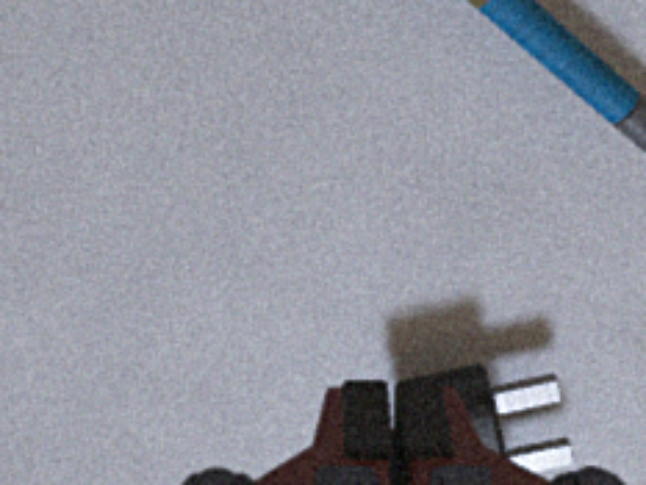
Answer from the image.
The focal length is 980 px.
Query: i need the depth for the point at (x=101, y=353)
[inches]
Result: It's roughly 10.3 in from the lens.
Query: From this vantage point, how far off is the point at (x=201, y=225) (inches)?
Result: The camera is 9.6 in from the point at (x=201, y=225).
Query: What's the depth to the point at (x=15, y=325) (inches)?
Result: The depth is 10.2 in.
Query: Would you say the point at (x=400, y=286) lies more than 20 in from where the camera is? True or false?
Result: False.
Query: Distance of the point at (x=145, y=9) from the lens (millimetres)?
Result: Roughly 221 mm from the viewpoint.
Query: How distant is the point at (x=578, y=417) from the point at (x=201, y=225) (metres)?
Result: About 0.117 m apart.
